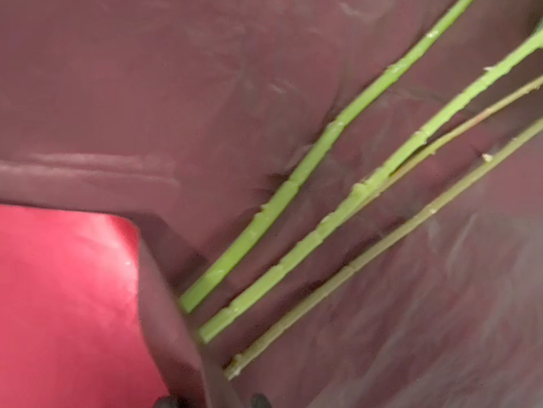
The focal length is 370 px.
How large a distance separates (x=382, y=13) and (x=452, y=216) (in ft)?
0.303

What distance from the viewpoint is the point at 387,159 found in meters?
0.171

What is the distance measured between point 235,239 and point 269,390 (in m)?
0.053

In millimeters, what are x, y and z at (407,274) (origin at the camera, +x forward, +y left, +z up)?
(172, -57, -28)

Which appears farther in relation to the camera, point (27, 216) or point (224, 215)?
point (224, 215)

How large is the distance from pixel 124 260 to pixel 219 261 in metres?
0.034

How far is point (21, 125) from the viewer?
4.02 inches

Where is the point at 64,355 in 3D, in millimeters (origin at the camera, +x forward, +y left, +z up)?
(94, 57, -39)

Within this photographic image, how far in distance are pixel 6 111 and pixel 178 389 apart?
9.1 centimetres

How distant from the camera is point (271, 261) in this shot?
14.0 cm

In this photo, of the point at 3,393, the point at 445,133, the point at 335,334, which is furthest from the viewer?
the point at 445,133

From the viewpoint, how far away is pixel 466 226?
0.191 m

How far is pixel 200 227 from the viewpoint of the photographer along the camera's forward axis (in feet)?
0.417

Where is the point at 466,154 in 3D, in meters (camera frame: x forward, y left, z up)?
(0.195, -0.091, 0.022)

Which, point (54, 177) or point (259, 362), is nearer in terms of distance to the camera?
point (54, 177)

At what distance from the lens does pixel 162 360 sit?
99 millimetres

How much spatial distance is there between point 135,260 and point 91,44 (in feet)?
0.222

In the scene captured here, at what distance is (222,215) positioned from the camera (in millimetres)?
132

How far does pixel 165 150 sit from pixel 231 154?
0.96 inches

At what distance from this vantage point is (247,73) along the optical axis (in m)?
0.142

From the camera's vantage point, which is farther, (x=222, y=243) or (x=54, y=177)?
(x=222, y=243)

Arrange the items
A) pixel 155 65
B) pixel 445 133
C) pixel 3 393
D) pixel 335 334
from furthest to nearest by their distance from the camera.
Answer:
pixel 445 133 > pixel 335 334 > pixel 155 65 > pixel 3 393

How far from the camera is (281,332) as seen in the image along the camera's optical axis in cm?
13.9
